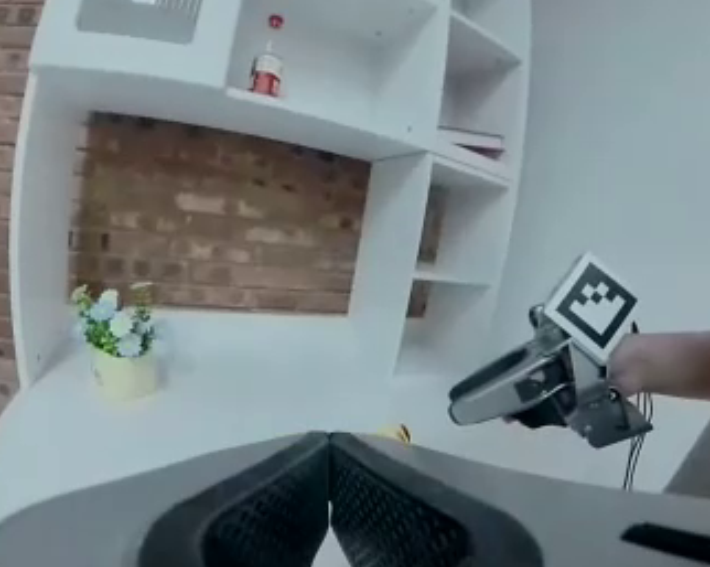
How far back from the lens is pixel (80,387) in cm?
45.4 cm.
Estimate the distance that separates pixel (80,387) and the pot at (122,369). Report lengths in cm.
11.0 cm.
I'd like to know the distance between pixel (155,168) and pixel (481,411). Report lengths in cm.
79.7 cm.
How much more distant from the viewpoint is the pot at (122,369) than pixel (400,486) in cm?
37.4 cm.
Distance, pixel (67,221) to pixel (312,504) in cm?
75.8 cm.
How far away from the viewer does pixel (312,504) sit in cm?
9.6 cm.
